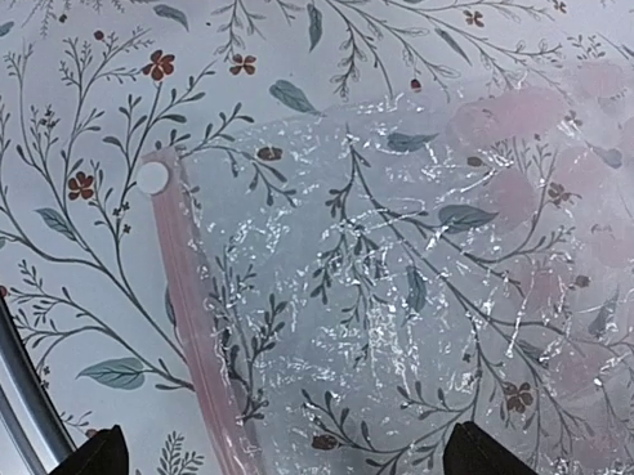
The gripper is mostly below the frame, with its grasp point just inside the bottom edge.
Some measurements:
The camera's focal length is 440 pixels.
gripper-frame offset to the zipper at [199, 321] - Left by 36 mm; down by 29 mm; forward by 90 mm.
